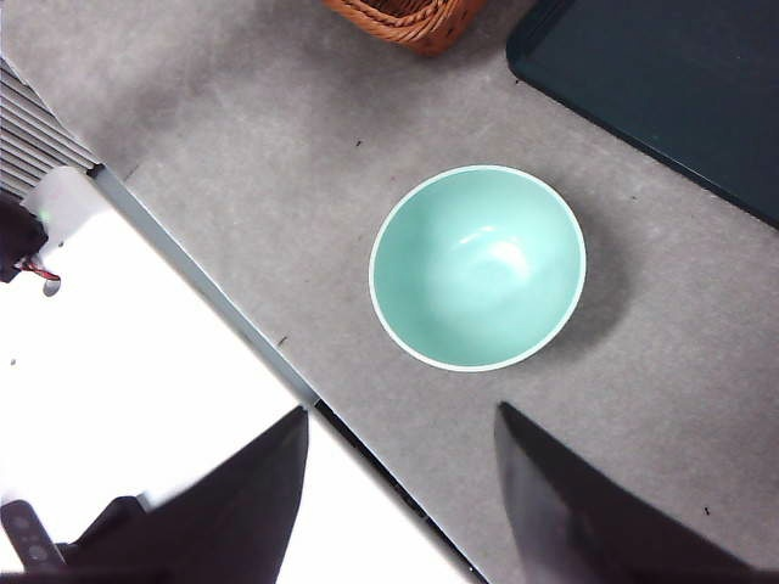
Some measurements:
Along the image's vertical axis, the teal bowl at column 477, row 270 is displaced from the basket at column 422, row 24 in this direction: down.
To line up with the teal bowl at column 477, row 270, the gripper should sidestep right.
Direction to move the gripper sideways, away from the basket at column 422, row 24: left.
